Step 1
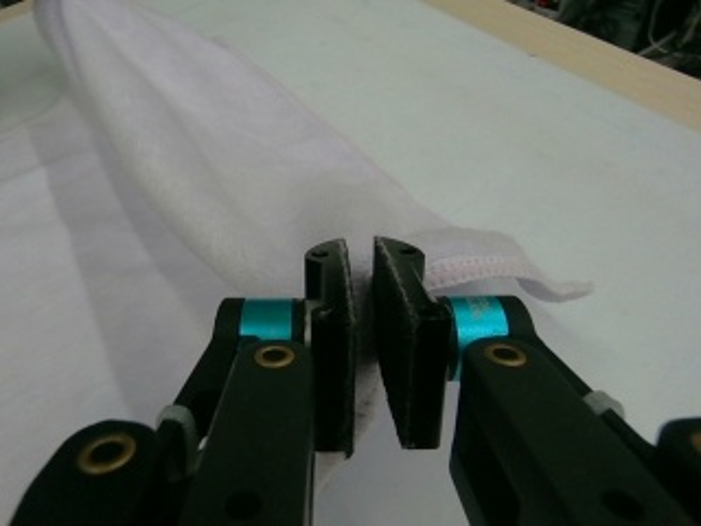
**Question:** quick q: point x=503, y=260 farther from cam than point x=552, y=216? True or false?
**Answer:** false

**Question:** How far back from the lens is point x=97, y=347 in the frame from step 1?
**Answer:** 21.0 cm

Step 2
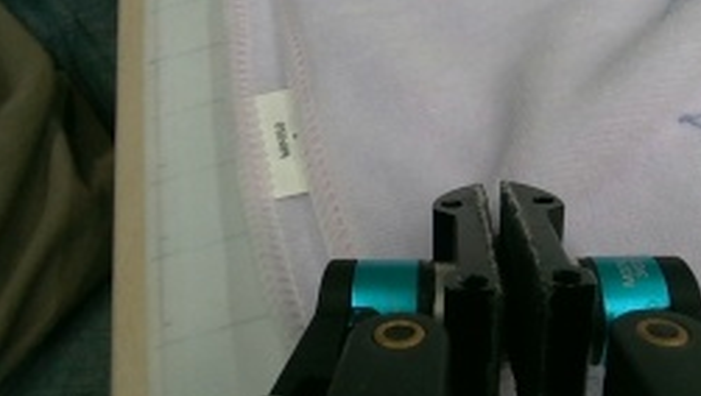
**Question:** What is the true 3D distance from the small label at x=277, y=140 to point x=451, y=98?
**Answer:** 4.0 cm

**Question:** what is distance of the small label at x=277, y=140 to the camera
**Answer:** 14.1 cm

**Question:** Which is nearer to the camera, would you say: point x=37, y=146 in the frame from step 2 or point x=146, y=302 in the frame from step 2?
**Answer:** point x=146, y=302 in the frame from step 2

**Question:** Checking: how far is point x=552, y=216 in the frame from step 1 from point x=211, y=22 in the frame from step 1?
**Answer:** 32.4 cm

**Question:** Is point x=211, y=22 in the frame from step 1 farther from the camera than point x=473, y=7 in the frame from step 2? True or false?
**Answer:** true

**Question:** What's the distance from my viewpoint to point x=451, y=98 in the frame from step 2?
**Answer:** 13.7 cm

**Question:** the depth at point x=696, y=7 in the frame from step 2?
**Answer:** 13.7 cm

